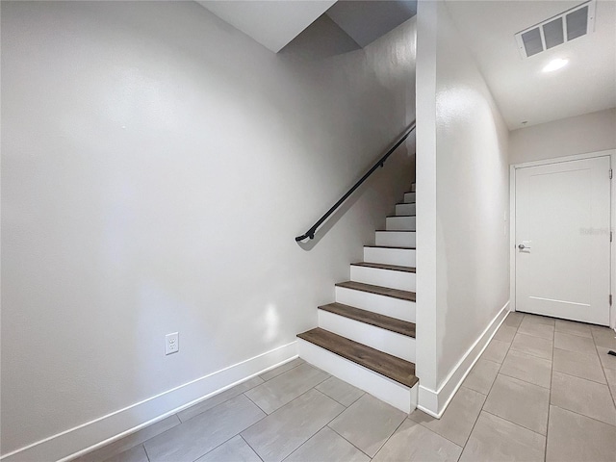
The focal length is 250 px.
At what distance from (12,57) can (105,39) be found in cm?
38

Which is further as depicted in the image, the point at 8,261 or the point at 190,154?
the point at 190,154

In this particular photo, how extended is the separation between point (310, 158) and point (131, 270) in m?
1.57

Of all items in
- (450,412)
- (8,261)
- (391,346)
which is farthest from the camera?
(391,346)

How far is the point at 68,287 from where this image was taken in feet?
3.88

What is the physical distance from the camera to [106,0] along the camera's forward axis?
4.12 ft

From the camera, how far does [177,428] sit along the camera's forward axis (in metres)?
1.36

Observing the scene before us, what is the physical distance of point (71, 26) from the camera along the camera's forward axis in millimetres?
1179

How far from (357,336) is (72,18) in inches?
97.8

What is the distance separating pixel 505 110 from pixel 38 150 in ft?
13.3

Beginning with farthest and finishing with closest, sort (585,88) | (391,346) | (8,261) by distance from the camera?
(585,88)
(391,346)
(8,261)

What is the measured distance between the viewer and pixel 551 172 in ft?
10.5

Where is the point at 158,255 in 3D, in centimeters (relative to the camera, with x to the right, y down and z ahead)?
(-85, 14, 143)

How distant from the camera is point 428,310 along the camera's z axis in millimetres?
1466

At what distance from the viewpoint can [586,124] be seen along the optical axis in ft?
9.73

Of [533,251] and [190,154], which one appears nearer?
[190,154]

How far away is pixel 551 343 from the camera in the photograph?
244cm

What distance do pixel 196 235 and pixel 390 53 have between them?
3.38 meters

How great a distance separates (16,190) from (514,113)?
4316mm

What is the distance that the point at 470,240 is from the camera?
196 centimetres

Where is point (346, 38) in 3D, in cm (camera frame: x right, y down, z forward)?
(41, -203, 265)

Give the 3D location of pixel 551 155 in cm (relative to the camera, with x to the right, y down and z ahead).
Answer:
(309, -96, 320)

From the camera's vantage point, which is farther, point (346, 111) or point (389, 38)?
point (389, 38)
